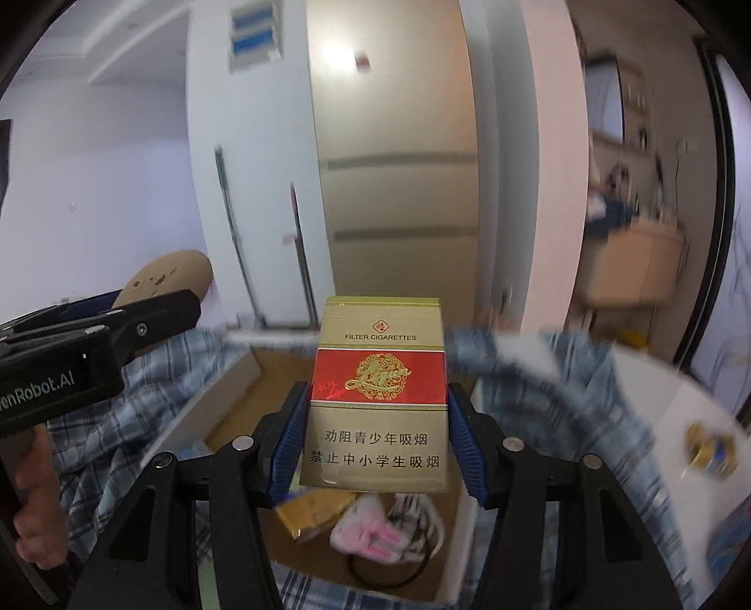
Q1. Is it the box at 376,433 or the plaid cloth at 554,392 that's farther from the camera?
A1. The plaid cloth is farther.

Q2. Please work out how wide the box at 376,433 is. I need it in inches.
A2. About 2.1 inches.

